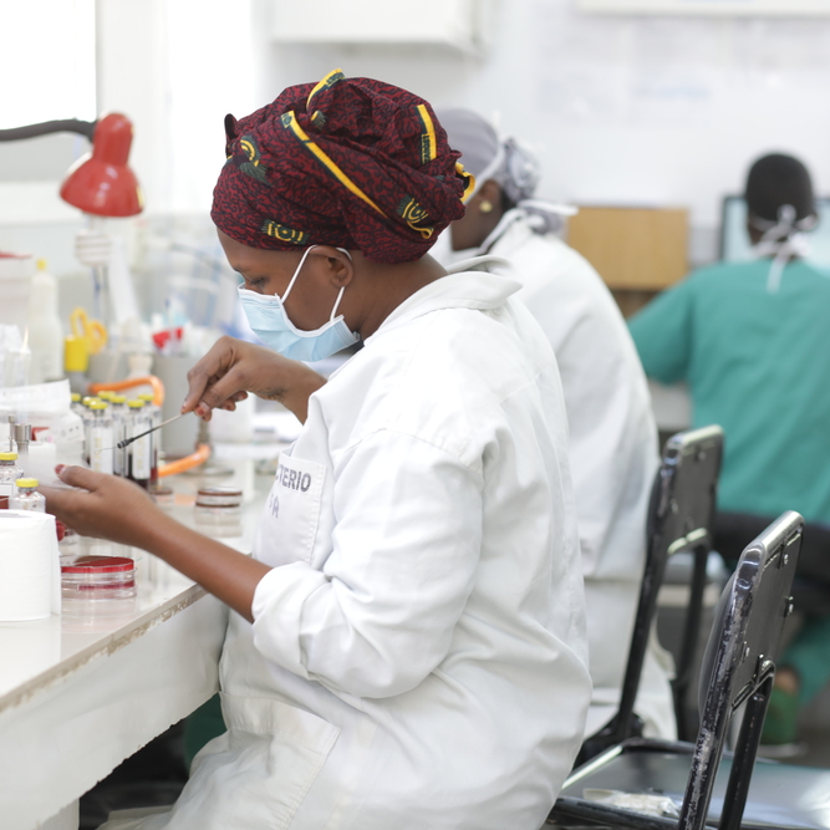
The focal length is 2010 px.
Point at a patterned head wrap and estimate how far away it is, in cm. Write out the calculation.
Location: (341, 172)
Opposite edges: (222, 172), (468, 174)
Apparent span = √((468 − 222)² + (174 − 172)²) = 246 px
True span ≈ 24.0 cm
Depth = focal length × true span ÷ apparent span = 2010 × 24.0 ÷ 246 = 196.1 cm
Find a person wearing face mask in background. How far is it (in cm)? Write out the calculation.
Location: (587, 403)
Opposite edges: (478, 115), (667, 737)
Apparent span = √((667 − 478)² + (737 − 115)²) = 650 px
True span ≈ 92.0 cm
Depth = focal length × true span ÷ apparent span = 2010 × 92.0 ÷ 650 = 284.5 cm
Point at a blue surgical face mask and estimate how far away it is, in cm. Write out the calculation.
Location: (288, 332)
Opposite edges: (238, 298), (357, 341)
Apparent span = √((357 − 238)² + (341 − 298)²) = 127 px
True span ≈ 13.2 cm
Depth = focal length × true span ÷ apparent span = 2010 × 13.2 ÷ 127 = 208.9 cm
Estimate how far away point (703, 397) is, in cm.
399.0
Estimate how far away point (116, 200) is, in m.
2.718
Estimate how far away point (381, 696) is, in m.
1.893
